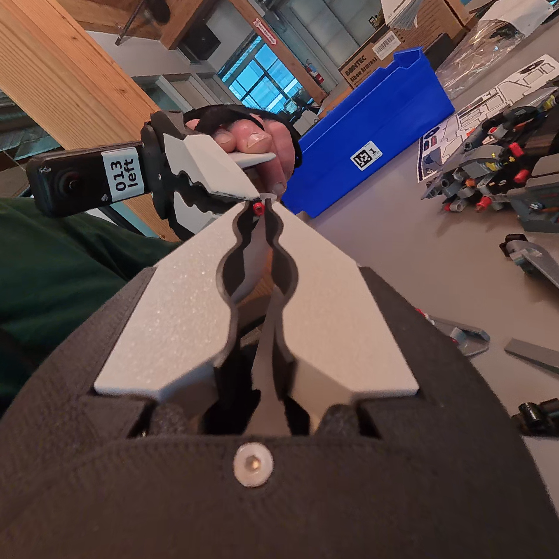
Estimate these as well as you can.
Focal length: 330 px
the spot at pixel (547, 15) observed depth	42.4cm.
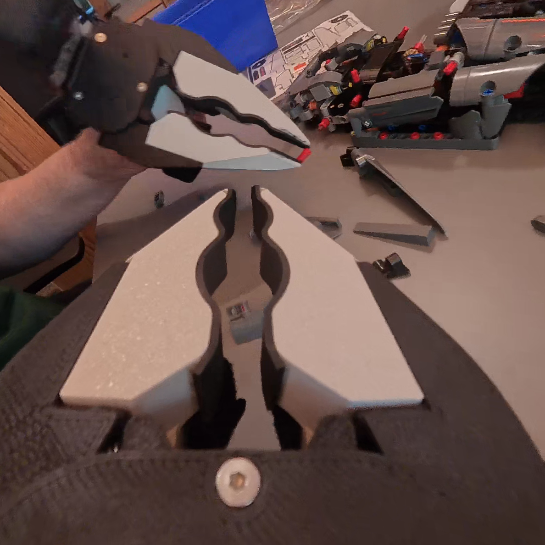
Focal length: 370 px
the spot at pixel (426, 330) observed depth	8.2cm.
